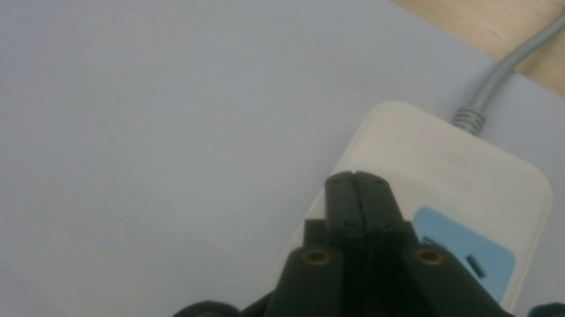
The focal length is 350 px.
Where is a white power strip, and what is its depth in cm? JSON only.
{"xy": [471, 193], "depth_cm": 12.0}
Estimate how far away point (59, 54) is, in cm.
16.8
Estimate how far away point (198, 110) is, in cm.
16.0
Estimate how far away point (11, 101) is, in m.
0.159
